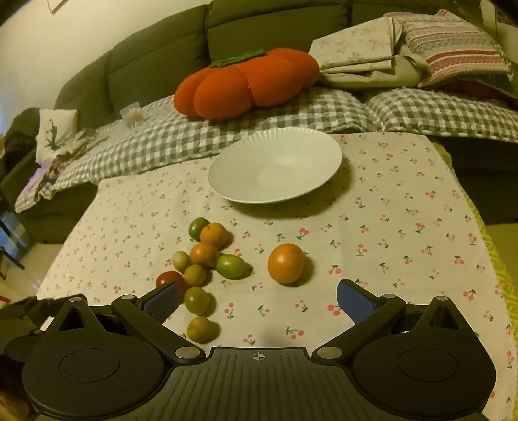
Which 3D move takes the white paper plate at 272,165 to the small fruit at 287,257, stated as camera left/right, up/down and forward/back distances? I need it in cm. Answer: Right by 0.5 cm, down by 13.5 cm and back by 17.2 cm
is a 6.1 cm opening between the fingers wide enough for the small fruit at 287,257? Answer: Yes
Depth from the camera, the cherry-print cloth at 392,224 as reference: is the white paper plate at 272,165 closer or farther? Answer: Farther
